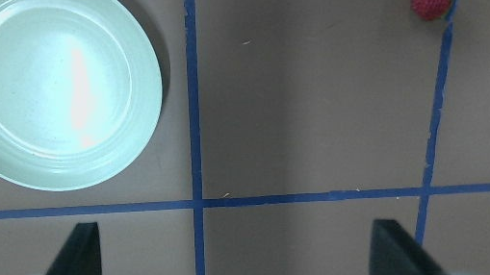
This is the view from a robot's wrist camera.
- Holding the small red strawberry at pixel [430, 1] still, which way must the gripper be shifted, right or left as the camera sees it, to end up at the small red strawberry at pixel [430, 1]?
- right
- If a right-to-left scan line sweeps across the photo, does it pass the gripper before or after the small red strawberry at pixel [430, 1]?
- after
